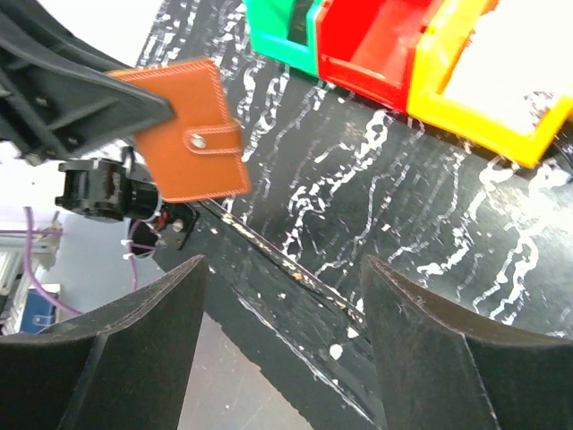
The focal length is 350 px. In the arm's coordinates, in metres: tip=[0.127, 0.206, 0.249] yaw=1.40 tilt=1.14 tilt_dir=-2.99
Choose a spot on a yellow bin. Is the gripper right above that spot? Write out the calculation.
Yellow bin: pixel (442, 44)
Spot straight below the gripper: (419, 275)
Offset right in the picture ≈ 0.046 m
Offset up in the picture ≈ 0.193 m
Picture right, in the arm's axes = (cos(yaw), sin(yaw)) = (cos(1.40), sin(1.40)) = (0.170, 0.985)
Picture up, in the arm's axes = (-sin(yaw), cos(yaw)) = (-0.985, 0.170)
Move = offset right × picture right + offset up × picture up = 0.046 × (0.170, 0.985) + 0.193 × (-0.985, 0.170) = (-0.182, 0.078) m
Goal = tip + move = (0.127, 0.206) + (-0.182, 0.078) = (-0.055, 0.284) m
Distance to move = √((-0.182)² + 0.078²) = 0.198 m
Lined up (within 0.02 m)? 0.198 ≥ 0.02, so no
